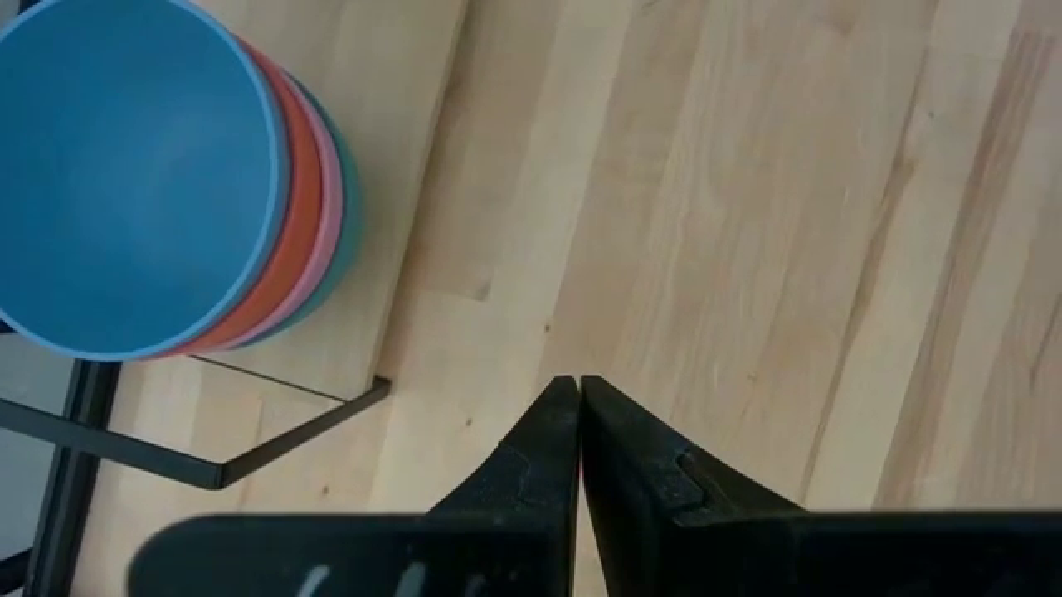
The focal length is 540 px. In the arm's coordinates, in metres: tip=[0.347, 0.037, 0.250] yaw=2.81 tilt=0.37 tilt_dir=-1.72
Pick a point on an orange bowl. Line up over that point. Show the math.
Orange bowl: at (289, 257)
Going straight down, the gripper lands at: (578, 338)
Gap right in the image ≈ -0.120 m
Gap up in the image ≈ 0.040 m
Image right, in the arm's axes = (cos(yaw), sin(yaw)) = (cos(2.81), sin(2.81)) = (-0.946, 0.326)
Image up, in the arm's axes = (-sin(yaw), cos(yaw)) = (-0.326, -0.946)
Move = gap right * image right + gap up * image up = -0.120 * (-0.946, 0.326) + 0.040 * (-0.326, -0.946) = (0.100, -0.077) m
New position = tip + move = (0.347, 0.037) + (0.100, -0.077) = (0.447, -0.040) m
Length of the move = sqrt(0.100^2 + (-0.077)^2) = 0.126 m
Lined up before moving (within 0.02 m)? 0.126 >= 0.02, so no
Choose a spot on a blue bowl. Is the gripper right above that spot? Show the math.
Blue bowl: at (145, 138)
Going straight down, the gripper lands at: (578, 338)
Gap right in the image ≈ -0.215 m
Gap up in the image ≈ 0.105 m
Image right, in the arm's axes = (cos(yaw), sin(yaw)) = (cos(2.81), sin(2.81)) = (-0.946, 0.326)
Image up, in the arm's axes = (-sin(yaw), cos(yaw)) = (-0.326, -0.946)
Move = gap right * image right + gap up * image up = -0.215 * (-0.946, 0.326) + 0.105 * (-0.326, -0.946) = (0.169, -0.169) m
New position = tip + move = (0.347, 0.037) + (0.169, -0.169) = (0.516, -0.132) m
Length of the move = sqrt(0.169^2 + (-0.169)^2) = 0.239 m
Lined up (within 0.02 m)? 0.239 >= 0.02, so no
